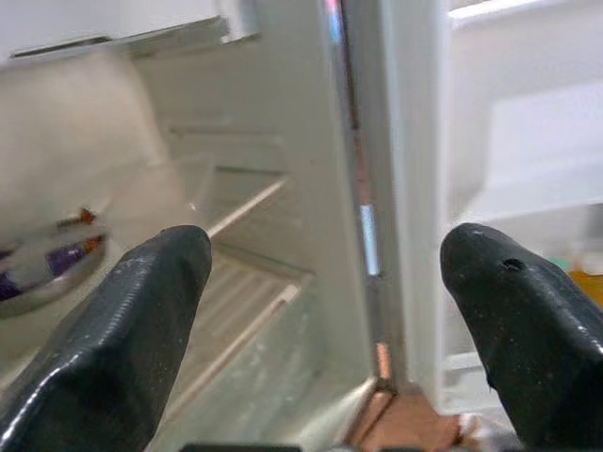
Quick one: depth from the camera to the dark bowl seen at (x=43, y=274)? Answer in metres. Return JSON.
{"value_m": 0.372}
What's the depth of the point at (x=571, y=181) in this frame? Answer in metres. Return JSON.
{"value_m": 0.422}
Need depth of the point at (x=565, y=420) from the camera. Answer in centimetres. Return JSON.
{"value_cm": 6.3}
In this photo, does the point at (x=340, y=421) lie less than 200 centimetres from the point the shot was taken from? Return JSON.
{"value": true}
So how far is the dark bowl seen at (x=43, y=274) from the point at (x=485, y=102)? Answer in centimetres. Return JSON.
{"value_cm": 46.6}
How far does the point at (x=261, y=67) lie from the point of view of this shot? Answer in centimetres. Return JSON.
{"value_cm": 44.8}
